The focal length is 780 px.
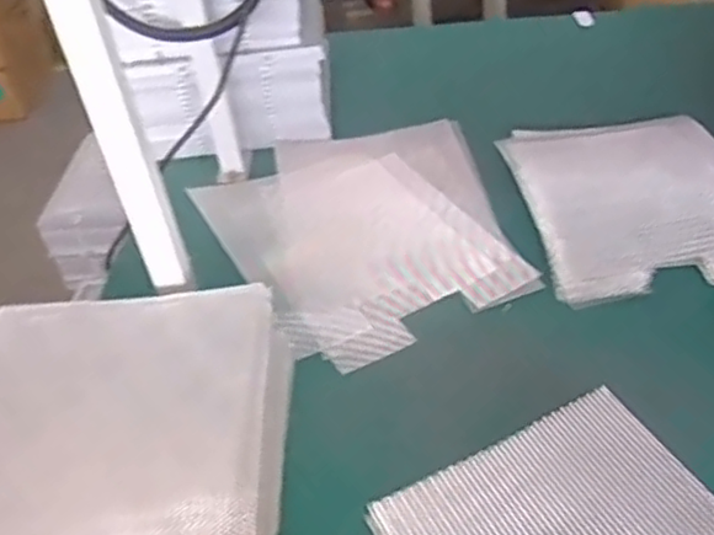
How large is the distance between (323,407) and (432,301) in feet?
0.585

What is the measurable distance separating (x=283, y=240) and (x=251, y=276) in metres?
0.067

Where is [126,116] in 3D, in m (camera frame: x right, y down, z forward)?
(-0.189, -0.125, 0.681)

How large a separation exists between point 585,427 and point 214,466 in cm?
31.5

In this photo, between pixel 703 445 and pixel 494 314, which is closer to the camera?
pixel 703 445

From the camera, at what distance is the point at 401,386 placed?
2.466 feet

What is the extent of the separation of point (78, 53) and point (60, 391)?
0.272m

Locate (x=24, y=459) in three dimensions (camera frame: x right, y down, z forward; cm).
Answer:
(-25.5, 14.9, 63.6)

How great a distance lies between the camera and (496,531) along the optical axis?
2.027 feet

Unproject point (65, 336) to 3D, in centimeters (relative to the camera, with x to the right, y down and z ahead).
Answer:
(-24.9, 6.0, 71.0)

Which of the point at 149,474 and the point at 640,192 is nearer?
the point at 149,474

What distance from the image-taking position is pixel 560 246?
2.816ft

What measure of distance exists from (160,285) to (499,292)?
34.7 centimetres

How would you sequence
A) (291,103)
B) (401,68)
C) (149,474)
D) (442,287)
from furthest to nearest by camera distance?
(401,68) → (291,103) → (442,287) → (149,474)

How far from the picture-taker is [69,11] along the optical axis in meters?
0.628

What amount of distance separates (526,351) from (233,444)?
0.305 meters

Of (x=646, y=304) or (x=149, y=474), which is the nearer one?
(x=149, y=474)

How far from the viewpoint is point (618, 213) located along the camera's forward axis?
0.881m

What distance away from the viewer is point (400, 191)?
1009 millimetres

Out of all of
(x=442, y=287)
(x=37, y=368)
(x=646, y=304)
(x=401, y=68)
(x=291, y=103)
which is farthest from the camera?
(x=401, y=68)

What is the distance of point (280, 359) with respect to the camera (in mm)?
780

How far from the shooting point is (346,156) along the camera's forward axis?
1.068 meters

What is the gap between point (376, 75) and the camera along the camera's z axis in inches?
60.11
